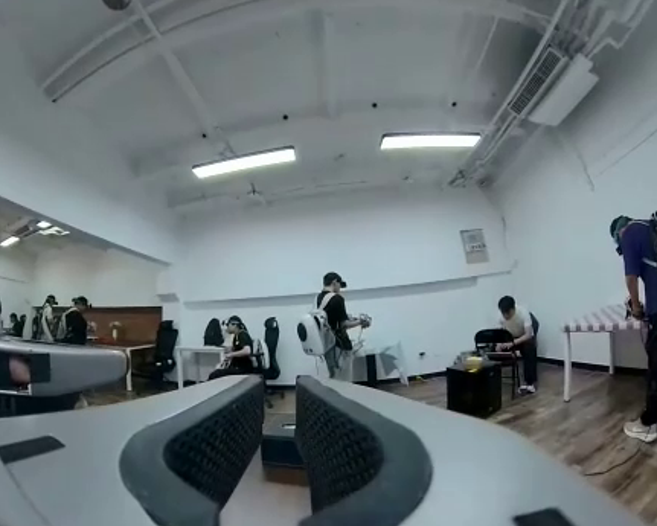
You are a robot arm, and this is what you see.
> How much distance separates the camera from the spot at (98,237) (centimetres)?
Roughly 207.3 centimetres from the viewpoint.
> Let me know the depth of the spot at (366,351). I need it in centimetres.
I'd estimate 270.7 centimetres.
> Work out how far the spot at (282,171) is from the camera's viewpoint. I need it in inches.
About 143.4 inches.
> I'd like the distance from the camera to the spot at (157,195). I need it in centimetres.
It's 331.2 centimetres away.
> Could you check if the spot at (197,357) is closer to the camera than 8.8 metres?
Yes
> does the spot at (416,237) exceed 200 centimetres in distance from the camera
Yes
